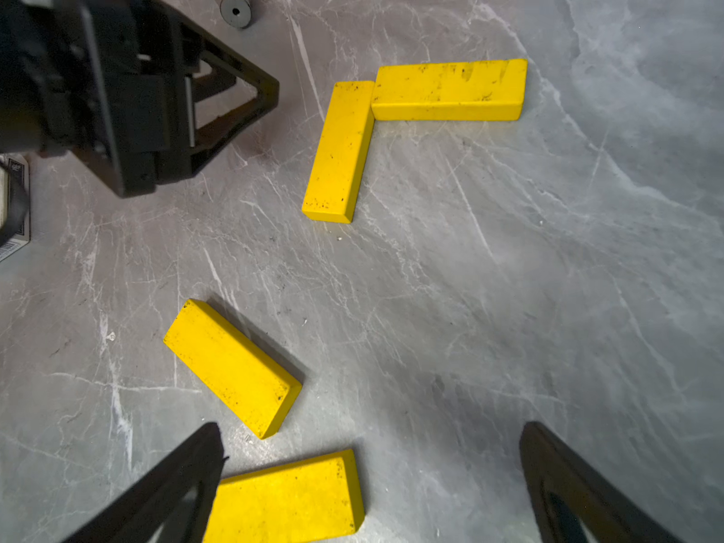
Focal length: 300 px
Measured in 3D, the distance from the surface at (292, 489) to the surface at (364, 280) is 10.6 centimetres.
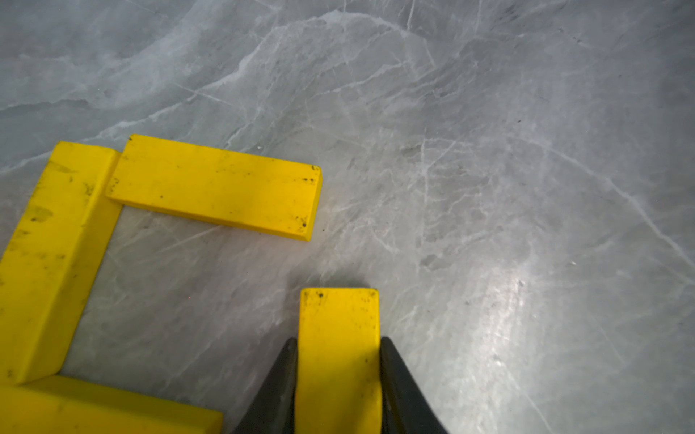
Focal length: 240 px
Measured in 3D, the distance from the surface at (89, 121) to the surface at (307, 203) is 13.3 centimetres.
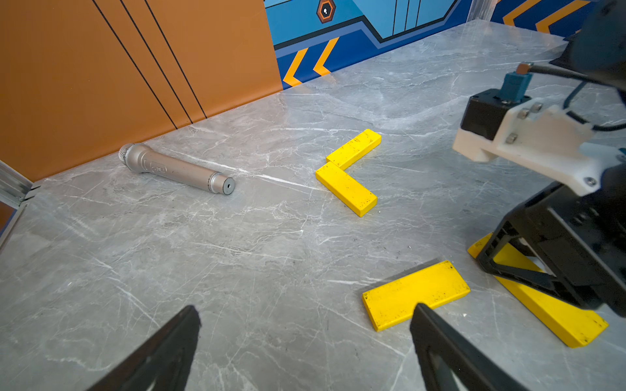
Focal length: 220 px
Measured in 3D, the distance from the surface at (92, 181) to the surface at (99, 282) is 23.5 centimetres.
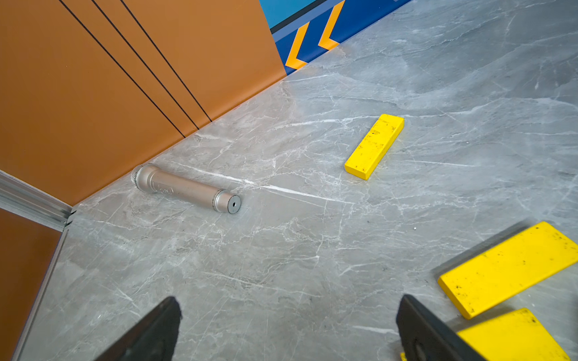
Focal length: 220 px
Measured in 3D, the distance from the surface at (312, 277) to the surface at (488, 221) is 16.7 centimetres.
